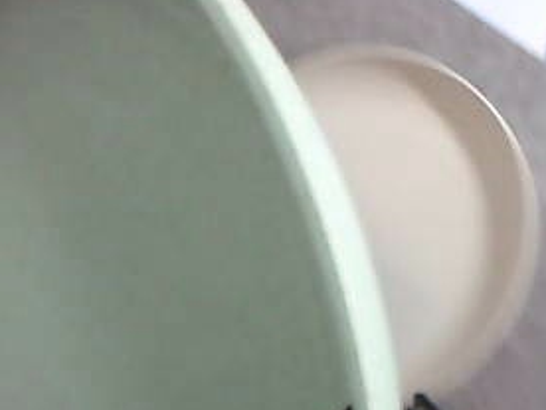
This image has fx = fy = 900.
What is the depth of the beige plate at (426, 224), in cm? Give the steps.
Real size ~ 18.1 cm
Edge pixels: (386, 46), (491, 353)
Size in the image = sqrt((491 - 386)**2 + (353 - 46)**2) = 324 px
Distance = focal length * real size / size in the image = 900 * 18.1 / 324 = 50.3 cm
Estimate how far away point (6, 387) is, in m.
0.20
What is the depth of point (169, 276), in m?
0.17
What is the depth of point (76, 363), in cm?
18.9
